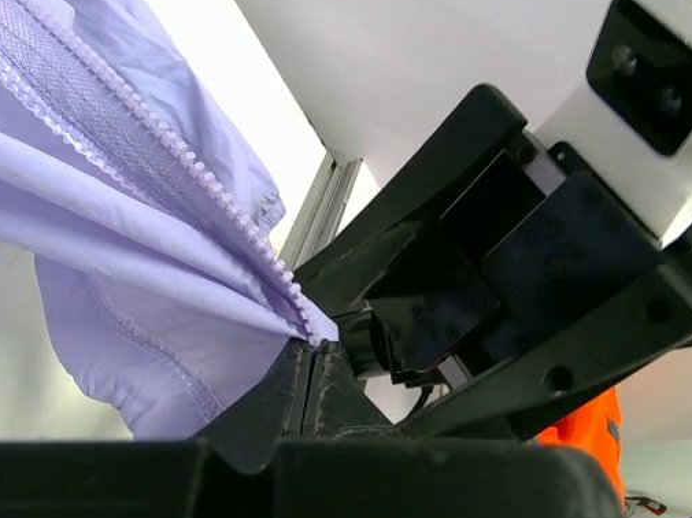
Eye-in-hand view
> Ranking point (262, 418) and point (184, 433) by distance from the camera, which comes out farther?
Point (184, 433).
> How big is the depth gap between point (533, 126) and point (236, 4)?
Approx. 8.2 centimetres.
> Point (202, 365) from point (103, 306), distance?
Approx. 4.3 centimetres.
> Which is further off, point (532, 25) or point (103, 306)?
Point (532, 25).
